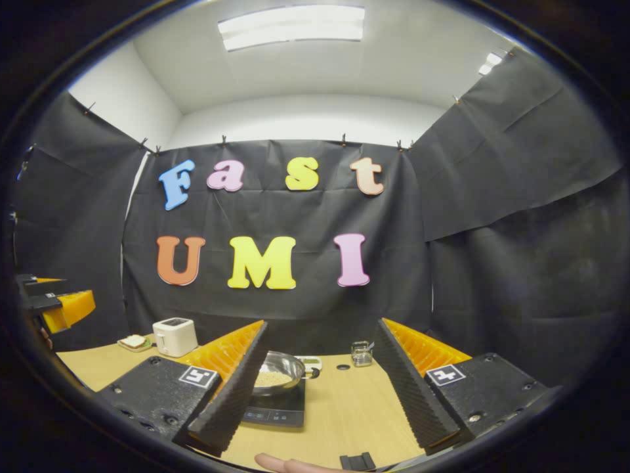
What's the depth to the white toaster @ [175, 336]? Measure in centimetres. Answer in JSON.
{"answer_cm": 62.9}

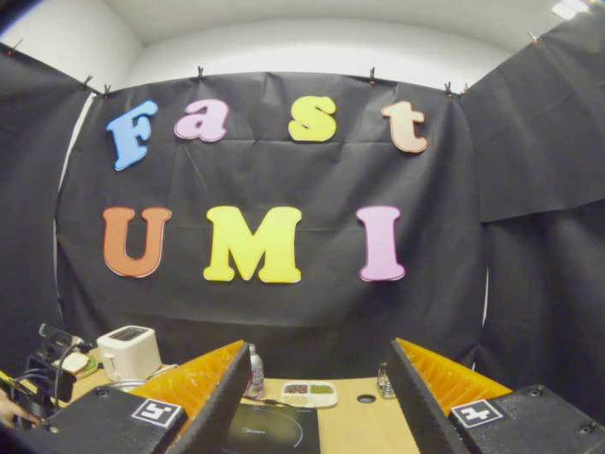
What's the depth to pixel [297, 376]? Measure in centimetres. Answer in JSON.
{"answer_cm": 88.3}

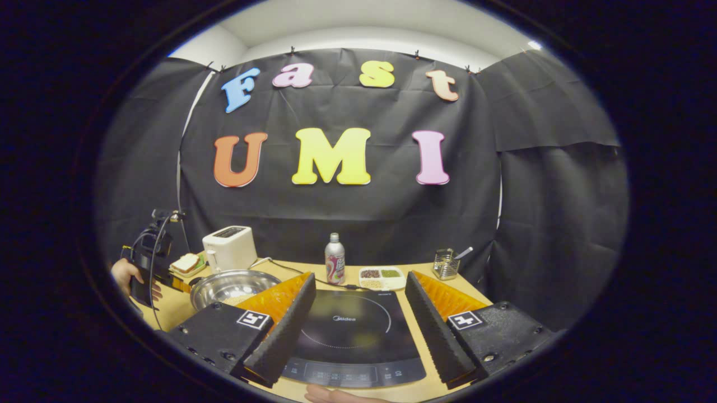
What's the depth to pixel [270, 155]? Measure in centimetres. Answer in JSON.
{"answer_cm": 76.1}

